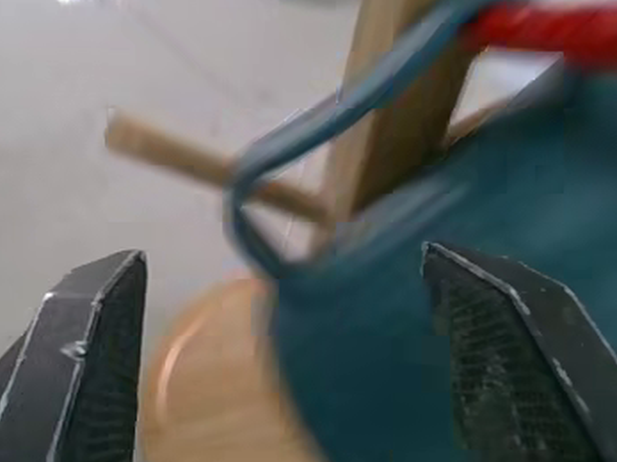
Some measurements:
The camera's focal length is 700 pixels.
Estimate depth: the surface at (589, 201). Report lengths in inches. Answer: 5.0 inches.
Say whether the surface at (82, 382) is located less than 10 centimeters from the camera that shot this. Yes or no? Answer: Yes.
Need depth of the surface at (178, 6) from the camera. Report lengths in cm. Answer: 46.0 centimeters.
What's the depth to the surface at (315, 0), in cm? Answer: 49.2 centimeters.
